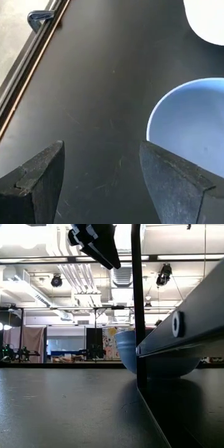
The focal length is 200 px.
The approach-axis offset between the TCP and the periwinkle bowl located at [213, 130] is 0.163 m.
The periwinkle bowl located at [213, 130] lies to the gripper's right.
